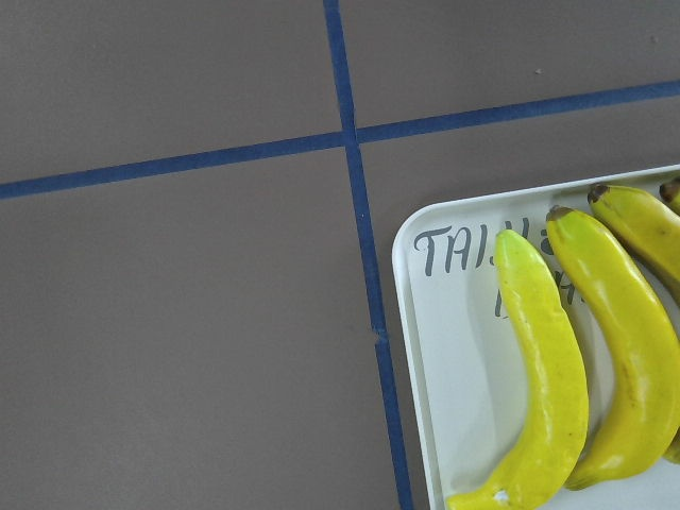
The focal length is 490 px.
Seen from the camera, the spot at pixel (180,188) lies at a depth of 0.329 metres.
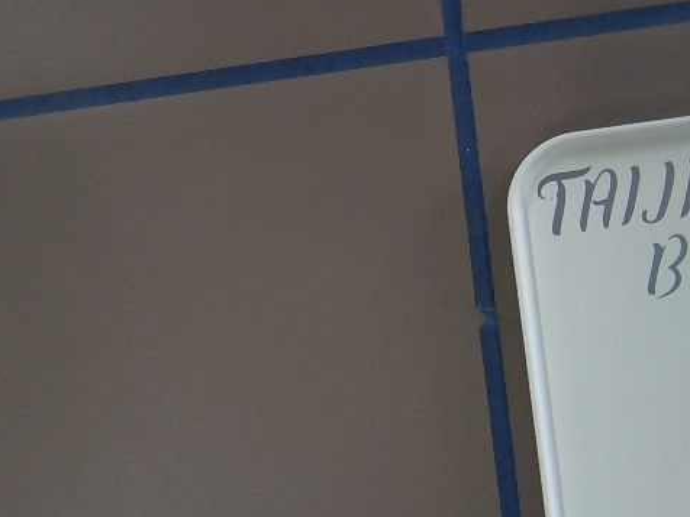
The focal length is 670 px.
Seen from the camera, the spot at pixel (70,73) lies at a depth of 0.349 metres.
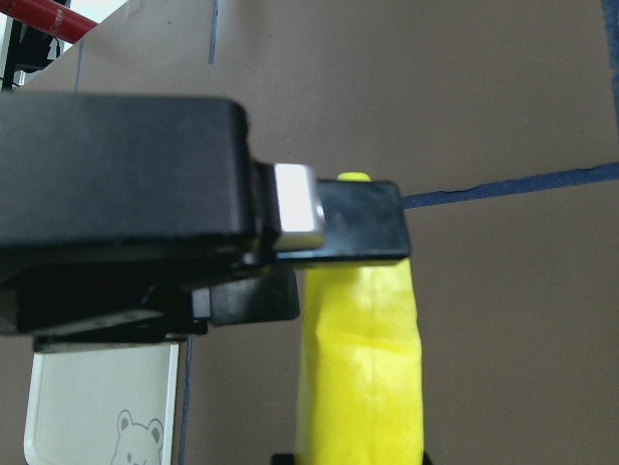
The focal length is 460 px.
Seen from the camera, the spot at pixel (600,150) lies at a depth of 0.270 metres.
